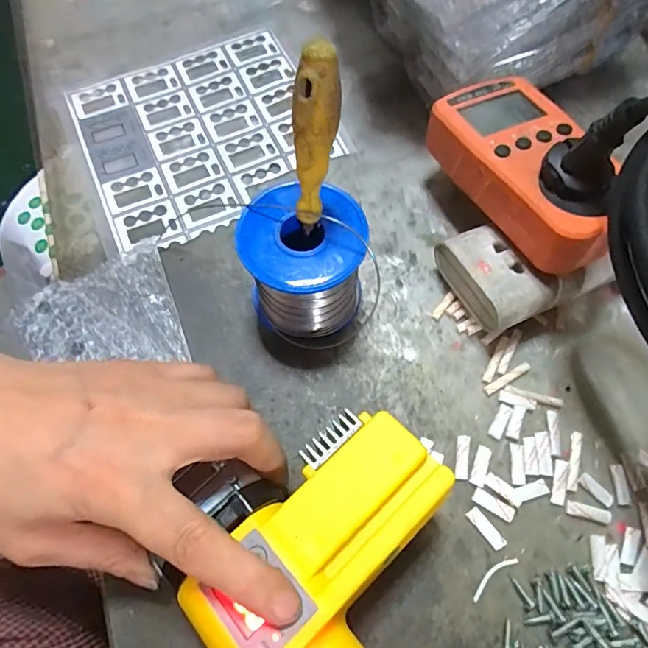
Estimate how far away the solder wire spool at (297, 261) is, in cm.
26.1
